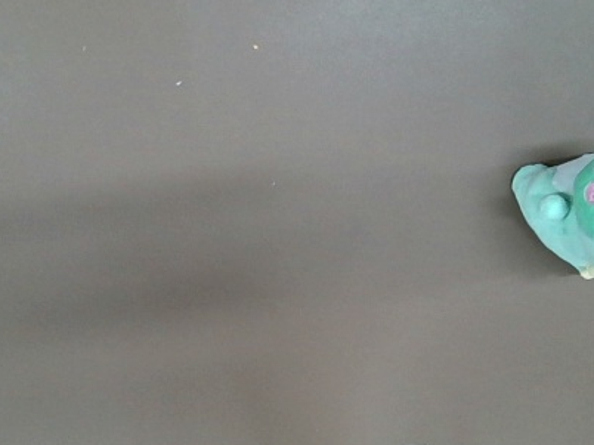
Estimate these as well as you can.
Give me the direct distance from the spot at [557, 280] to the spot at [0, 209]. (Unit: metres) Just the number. 0.602
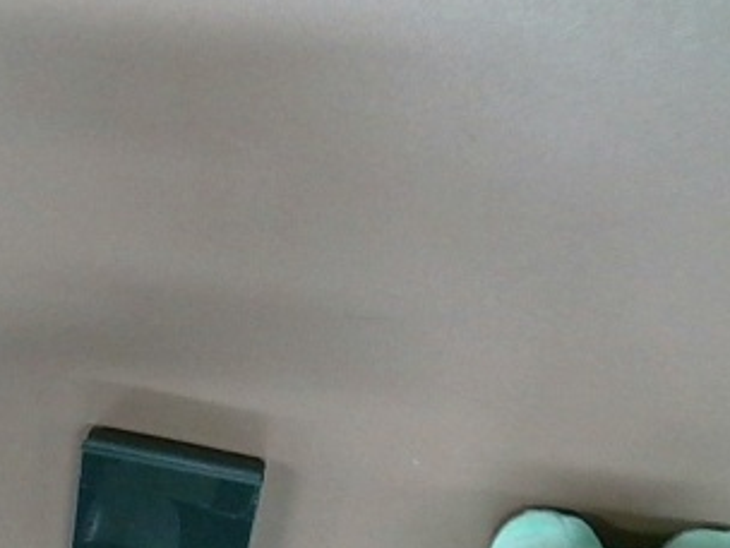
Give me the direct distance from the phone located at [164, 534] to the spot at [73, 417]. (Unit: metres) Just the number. 0.059
